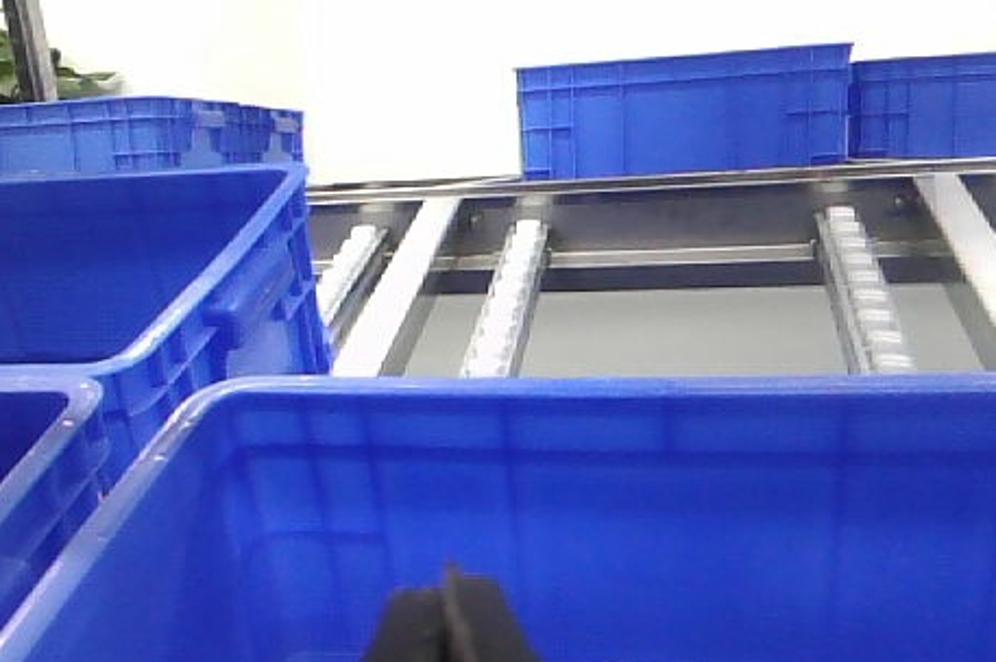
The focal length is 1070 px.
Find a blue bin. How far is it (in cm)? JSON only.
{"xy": [892, 554], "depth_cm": 46.4}
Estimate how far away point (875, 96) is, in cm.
171.1
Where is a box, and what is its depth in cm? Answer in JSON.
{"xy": [726, 112], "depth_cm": 144.1}
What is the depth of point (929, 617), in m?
0.477
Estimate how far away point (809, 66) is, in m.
1.407
